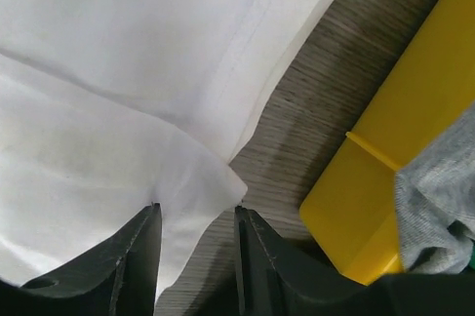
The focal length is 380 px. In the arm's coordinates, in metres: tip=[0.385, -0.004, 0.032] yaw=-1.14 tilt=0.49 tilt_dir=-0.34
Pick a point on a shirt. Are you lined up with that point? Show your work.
Shirt: pixel (200, 176)
Spot straight below the gripper: (191, 203)
Error right in the image ≈ 0.004 m
Error up in the image ≈ 0.013 m
Image right, in the arm's axes = (cos(yaw), sin(yaw)) = (cos(-1.14), sin(-1.14)) = (0.418, -0.909)
Image up, in the arm's axes = (-sin(yaw), cos(yaw)) = (0.909, 0.418)
Move = error right × image right + error up × image up = 0.004 × (0.418, -0.909) + 0.013 × (0.909, 0.418) = (0.013, 0.002) m
Target = tip + move = (0.385, -0.004) + (0.013, 0.002) = (0.398, -0.002) m
Distance to move = √(0.013² + 0.002²) = 0.013 m
Lined up (within 0.02 m)? 0.013 < 0.02, so yes
